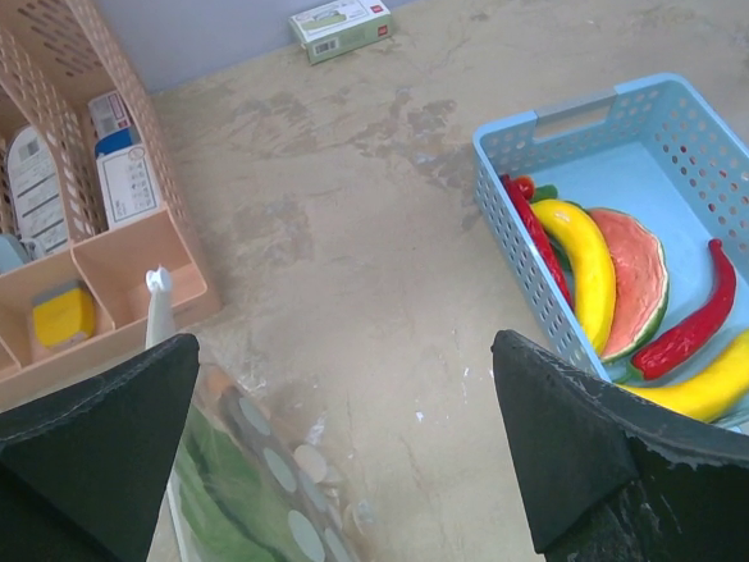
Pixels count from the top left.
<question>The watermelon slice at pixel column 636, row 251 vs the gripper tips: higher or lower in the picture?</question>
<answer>higher</answer>
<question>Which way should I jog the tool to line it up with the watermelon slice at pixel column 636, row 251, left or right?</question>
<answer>right</answer>
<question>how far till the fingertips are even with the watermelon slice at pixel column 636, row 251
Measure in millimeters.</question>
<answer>about 208 mm</answer>
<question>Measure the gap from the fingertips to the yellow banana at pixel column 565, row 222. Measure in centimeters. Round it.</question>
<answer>about 34 cm</answer>
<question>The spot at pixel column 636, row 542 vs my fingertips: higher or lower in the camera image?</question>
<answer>lower</answer>
